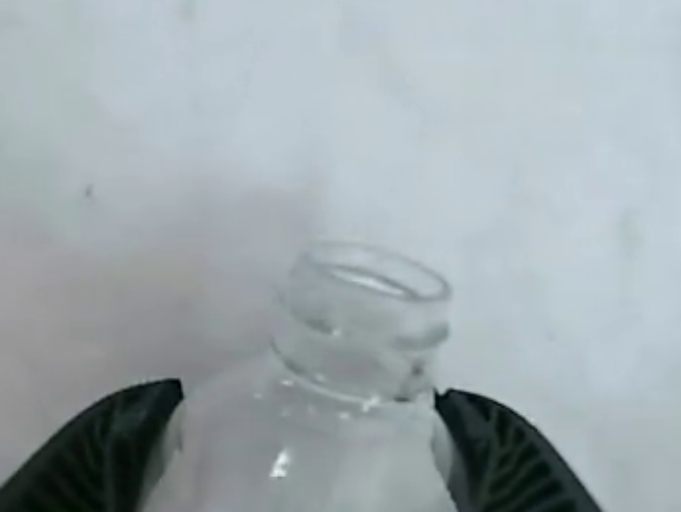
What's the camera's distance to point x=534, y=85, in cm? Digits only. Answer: 13.9
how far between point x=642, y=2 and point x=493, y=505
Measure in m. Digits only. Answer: 0.077
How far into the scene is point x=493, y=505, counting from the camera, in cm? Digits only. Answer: 10.7
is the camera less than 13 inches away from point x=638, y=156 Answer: yes
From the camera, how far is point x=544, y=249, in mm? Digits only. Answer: 146
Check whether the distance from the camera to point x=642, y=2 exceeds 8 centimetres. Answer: yes
